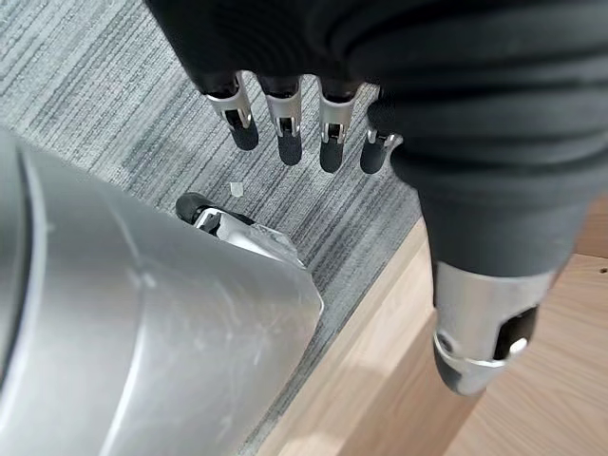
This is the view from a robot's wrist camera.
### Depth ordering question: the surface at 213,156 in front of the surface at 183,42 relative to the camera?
No.

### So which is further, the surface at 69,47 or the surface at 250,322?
The surface at 69,47 lies farther out.

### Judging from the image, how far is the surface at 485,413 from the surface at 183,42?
I'd say 752 mm.

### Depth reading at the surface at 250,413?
Maybe 133 mm.

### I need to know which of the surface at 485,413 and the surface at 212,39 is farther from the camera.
I think the surface at 485,413.

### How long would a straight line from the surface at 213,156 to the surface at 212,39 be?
Just about 468 mm.

